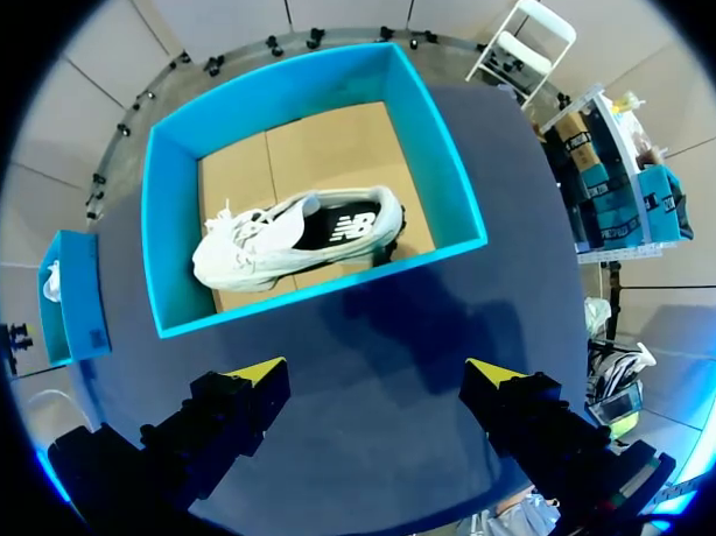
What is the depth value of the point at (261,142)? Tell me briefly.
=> It's about 35.5 centimeters away.
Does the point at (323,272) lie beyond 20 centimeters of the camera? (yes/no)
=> Yes
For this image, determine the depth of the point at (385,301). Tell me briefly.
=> Looks like 34.8 centimeters.
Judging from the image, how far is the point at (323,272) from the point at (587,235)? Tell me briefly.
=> 139.1 centimeters
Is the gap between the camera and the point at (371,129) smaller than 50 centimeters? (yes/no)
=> Yes
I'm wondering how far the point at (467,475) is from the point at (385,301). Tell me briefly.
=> My estimate is 41.7 centimeters.
